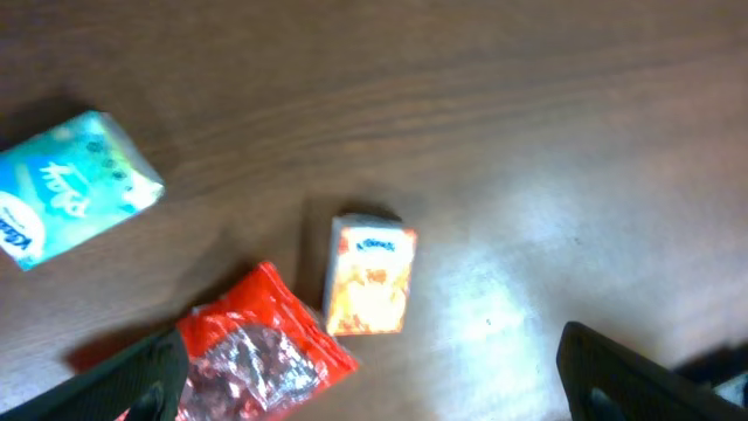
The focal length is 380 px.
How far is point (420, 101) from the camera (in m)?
0.254
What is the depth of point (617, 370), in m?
0.073
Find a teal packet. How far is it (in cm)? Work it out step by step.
Pixel: (78, 180)
Endpoints: (39, 133), (93, 236)
Size in the image = sqrt((93 - 39)^2 + (236 - 133)^2) = 116 px
Real size: about 5.4 cm
Distance = focal length * real size / size in the image = 380 * 5.4 / 116 = 17.7 cm
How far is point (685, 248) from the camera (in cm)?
36.6
